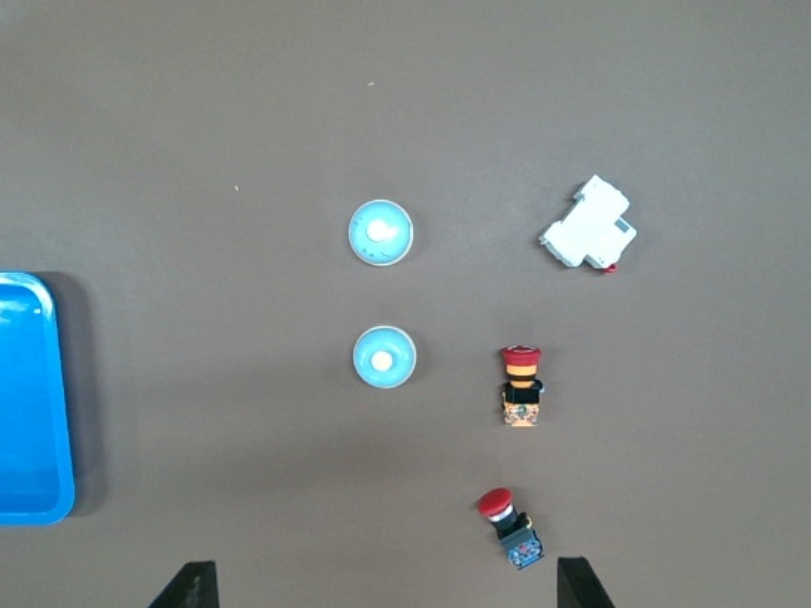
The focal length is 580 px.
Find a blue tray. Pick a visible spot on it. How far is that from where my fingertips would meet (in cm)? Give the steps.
Where the fingertips would meet: pixel (387, 570), depth ≈ 16.4 cm
Blue tray: pixel (9, 473), depth ≈ 62.0 cm
Forward = object depth - fingertip depth = 62.0 - 16.4 = 45.6 cm
Right of the fingertips ≈ -44.0 cm
Down from the fingertips ≈ 6.3 cm
Straight-line distance = √(forward² + right² + down²) = √(45.6² + (-44.0)² + 6.3²) = 63.7 cm
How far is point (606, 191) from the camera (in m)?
0.53
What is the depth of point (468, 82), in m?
0.55
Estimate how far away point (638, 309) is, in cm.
57.8
